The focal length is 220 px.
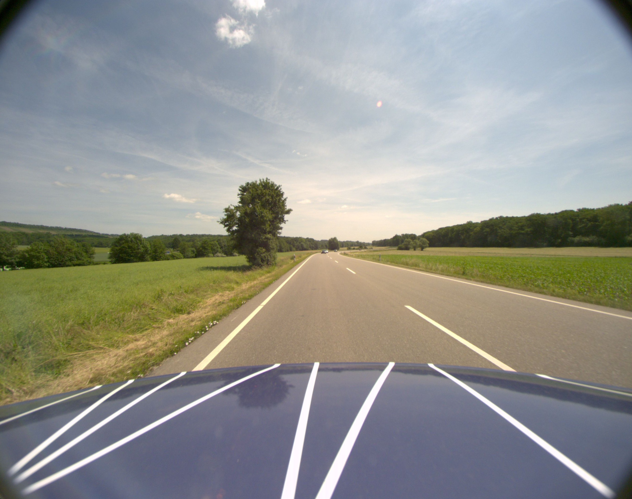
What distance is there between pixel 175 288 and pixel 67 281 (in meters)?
12.7

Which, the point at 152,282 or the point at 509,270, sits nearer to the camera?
the point at 152,282

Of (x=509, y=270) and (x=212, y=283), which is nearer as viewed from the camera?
(x=212, y=283)

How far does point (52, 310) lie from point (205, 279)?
6.82m

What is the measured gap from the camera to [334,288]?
9.23 meters

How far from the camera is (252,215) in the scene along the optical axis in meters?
21.9

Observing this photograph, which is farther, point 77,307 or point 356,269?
point 356,269

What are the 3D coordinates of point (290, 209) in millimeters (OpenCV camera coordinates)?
(-3401, -5411, 28058)

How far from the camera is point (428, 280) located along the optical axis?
36.0 ft

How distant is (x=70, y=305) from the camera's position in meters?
7.47

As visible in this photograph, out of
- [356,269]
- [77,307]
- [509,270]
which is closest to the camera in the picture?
[77,307]

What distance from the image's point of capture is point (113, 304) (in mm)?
8097

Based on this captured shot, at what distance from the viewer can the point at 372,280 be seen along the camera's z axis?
11.5 metres

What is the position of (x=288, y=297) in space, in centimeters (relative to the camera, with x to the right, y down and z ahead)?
(-100, 160, 775)

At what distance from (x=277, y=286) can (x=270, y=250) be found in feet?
48.1

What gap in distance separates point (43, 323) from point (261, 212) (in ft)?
52.9

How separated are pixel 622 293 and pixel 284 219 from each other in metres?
28.0

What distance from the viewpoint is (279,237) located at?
2855 centimetres

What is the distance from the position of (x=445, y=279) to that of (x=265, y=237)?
1665 centimetres

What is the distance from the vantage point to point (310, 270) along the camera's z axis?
17.3 m

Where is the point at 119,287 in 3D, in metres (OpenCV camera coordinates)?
(-10.43, 1.88, 11.70)

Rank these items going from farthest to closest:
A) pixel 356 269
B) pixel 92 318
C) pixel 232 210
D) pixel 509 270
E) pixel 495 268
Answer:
pixel 495 268, pixel 509 270, pixel 232 210, pixel 356 269, pixel 92 318

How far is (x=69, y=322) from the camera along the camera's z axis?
6.10 m
